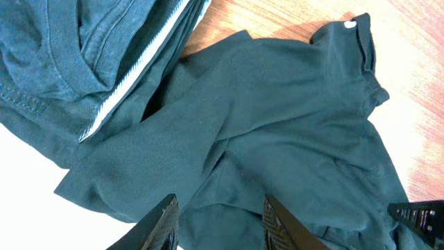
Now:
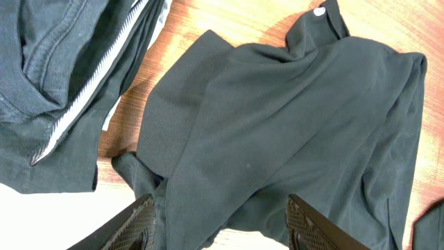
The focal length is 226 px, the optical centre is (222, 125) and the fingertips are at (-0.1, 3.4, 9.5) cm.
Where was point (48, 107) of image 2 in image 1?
[98, 88]
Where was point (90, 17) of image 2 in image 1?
[144, 3]
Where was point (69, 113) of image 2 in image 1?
[113, 96]
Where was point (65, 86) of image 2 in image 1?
[115, 69]
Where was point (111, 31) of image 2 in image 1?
[158, 19]
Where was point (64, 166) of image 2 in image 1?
[105, 145]
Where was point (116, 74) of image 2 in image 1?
[159, 62]
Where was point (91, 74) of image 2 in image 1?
[136, 60]
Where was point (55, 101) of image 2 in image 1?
[104, 82]
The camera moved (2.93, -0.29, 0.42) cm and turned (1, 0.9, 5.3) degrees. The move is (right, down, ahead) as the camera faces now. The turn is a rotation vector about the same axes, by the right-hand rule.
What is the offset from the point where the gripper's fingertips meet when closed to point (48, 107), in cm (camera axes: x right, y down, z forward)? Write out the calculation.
Match in image 1: (98, 88)
Lens distortion: small
Without the rotation = (98, 88) rotated by (-1, -0.9, -5.3) degrees = (91, 104)
Shift in x = 91 - 48 = 43 px
Pixels from centre = 91 - 222 = -131 px
Depth = (focal length * move right - pixels from centre * move ahead) / shift = (226 * 2.93 - (-131) * 0.42) / 43 = (662.18 - (-55.02)) / 43 = 717.2 / 43 = 16.7 cm
Right of the camera ≈ -13.0 cm
Down from the camera ≈ -1.4 cm
Offset = (right, down, depth) - fingertips = (-13.0, -1.4, 16.7) - (-0.1, 3.4, 9.5) = (-12.9, -4.8, 7.2) cm
Between the fingers? no
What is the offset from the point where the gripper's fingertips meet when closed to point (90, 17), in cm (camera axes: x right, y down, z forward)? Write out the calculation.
Match in image 1: (144, 3)
Lens distortion: small
Without the rotation = (144, 3) rotated by (-1, -0.9, -5.3) degrees = (130, 15)
Shift in x = 130 - 90 = 40 px
Pixels from centre = 130 - 222 = -92 px
Depth = (focal length * move right - pixels from centre * move ahead) / shift = (226 * 2.93 - (-92) * 0.42) / 40 = (662.18 - (-38.64)) / 40 = 700.82 / 40 = 17.5 cm
Right of the camera ≈ -10.4 cm
Down from the camera ≈ -8.5 cm
Offset = (right, down, depth) - fingertips = (-10.4, -8.5, 17.5) - (-0.1, 3.4, 9.5) = (-10.3, -11.9, 8.0) cm
Between the fingers? no
